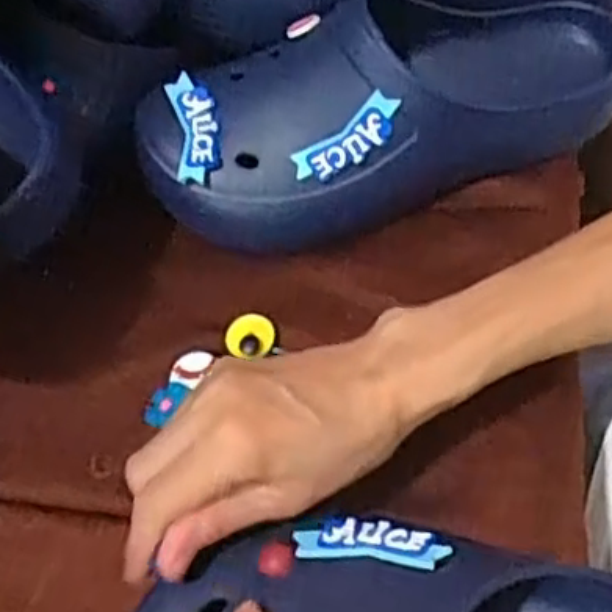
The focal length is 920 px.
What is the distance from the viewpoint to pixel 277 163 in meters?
0.482

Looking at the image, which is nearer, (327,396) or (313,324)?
(327,396)

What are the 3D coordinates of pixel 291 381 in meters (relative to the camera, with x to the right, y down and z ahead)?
(-0.005, 0.030, 0.386)

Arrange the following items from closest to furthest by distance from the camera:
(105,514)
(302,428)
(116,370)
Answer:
1. (302,428)
2. (105,514)
3. (116,370)

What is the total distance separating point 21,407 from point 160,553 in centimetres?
16.1

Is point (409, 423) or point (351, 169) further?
point (351, 169)

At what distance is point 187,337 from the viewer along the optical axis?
509mm

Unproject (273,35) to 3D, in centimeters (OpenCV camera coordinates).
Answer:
(-1.8, -15.2, 50.9)

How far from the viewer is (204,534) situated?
1.240 feet

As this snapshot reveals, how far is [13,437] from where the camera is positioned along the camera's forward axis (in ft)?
1.611

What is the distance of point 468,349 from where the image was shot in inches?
15.51

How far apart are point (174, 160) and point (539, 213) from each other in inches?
8.01

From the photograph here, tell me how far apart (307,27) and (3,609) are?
322 millimetres

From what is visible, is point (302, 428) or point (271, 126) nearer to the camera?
point (302, 428)

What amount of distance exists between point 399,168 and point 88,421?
0.206 meters

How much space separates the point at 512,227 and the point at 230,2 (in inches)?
7.89

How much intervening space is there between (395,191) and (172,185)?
118mm

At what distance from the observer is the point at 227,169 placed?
487mm

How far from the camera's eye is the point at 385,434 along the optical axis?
38.5 centimetres

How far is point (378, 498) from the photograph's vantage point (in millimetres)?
444

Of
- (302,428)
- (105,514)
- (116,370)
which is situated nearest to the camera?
(302,428)

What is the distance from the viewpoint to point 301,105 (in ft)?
1.566

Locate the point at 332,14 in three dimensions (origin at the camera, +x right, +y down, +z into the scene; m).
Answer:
(0.014, -0.157, 0.486)
